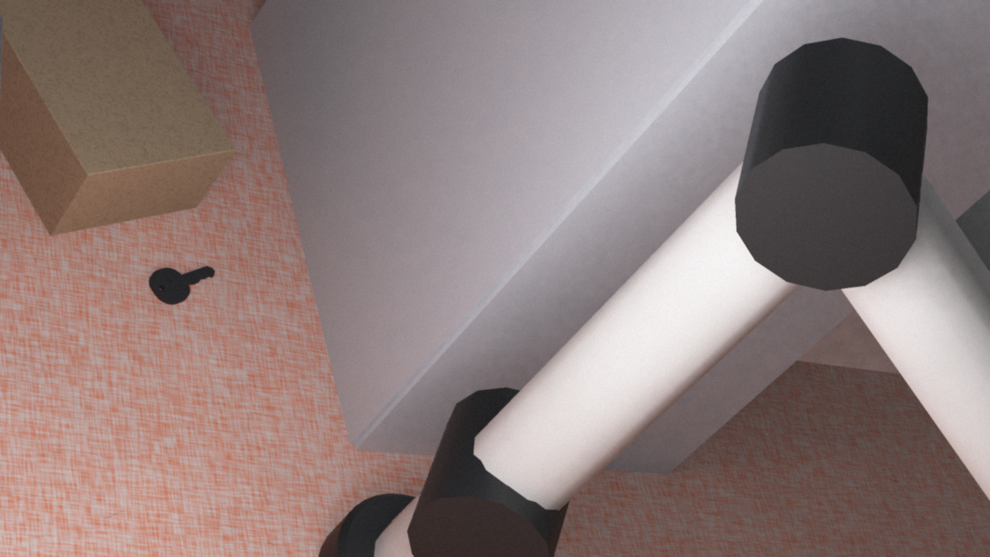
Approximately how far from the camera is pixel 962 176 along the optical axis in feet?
3.649

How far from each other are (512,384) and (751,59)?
0.311 meters

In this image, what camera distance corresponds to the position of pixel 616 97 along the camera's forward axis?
101.1cm

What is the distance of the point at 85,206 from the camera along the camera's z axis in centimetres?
116.4

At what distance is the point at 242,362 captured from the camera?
3.921 ft

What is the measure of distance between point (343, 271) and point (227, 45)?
9.37 inches

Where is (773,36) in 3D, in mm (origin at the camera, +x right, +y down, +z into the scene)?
(144, -125, 952)

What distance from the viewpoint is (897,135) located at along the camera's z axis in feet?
2.735

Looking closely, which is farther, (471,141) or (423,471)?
(423,471)

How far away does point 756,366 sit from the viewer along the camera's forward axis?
49.08 inches

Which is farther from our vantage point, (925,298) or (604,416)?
(604,416)

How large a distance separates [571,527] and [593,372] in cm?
33.2

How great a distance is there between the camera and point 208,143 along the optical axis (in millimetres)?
1204

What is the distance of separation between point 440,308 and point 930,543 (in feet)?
1.782

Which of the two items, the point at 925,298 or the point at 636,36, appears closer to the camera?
the point at 925,298

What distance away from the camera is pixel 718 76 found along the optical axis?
969mm

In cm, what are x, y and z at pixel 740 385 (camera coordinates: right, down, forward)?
(16.8, 7.3, 126.4)

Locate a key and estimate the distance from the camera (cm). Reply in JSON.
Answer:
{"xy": [176, 283], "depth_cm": 120.0}
